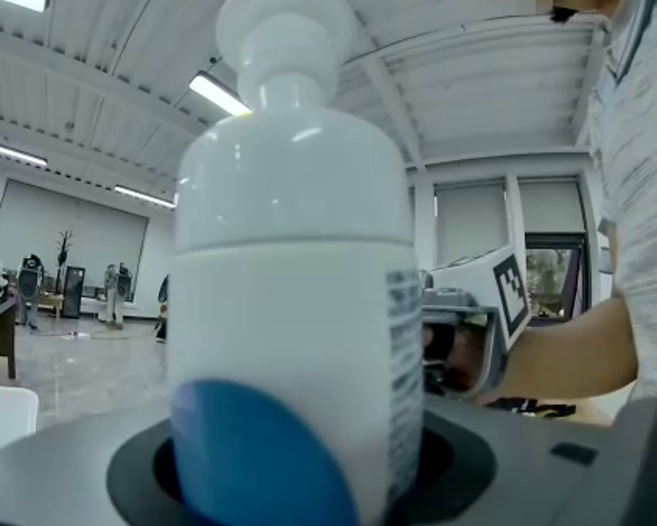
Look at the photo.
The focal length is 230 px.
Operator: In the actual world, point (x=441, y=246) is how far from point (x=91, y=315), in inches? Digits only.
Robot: 258.1
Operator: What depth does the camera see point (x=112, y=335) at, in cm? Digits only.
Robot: 288.2
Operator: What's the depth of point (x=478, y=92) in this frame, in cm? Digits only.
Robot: 164.3
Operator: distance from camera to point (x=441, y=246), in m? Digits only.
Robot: 2.609
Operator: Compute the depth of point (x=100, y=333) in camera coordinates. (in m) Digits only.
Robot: 2.747
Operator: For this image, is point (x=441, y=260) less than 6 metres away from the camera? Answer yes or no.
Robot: Yes.
